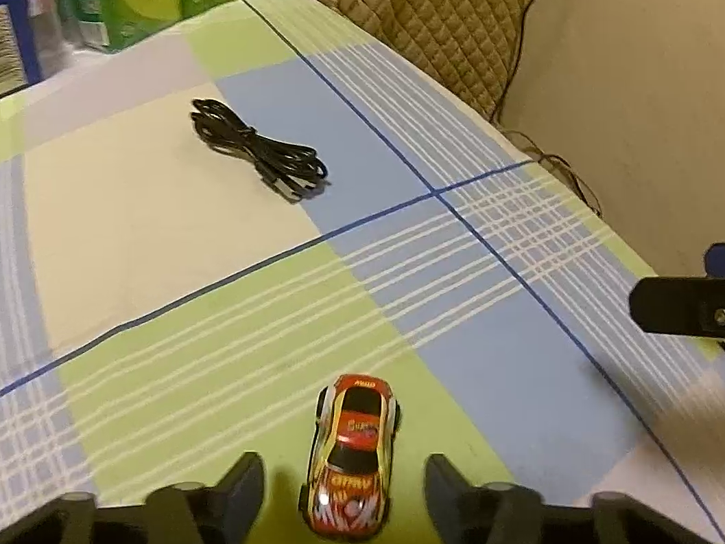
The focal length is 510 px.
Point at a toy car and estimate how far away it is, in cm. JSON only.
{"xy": [353, 455], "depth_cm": 17.9}
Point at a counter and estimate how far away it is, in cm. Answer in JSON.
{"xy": [499, 345], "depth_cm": 23.4}
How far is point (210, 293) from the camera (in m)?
0.234
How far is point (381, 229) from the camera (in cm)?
26.5
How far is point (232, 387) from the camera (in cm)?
21.0
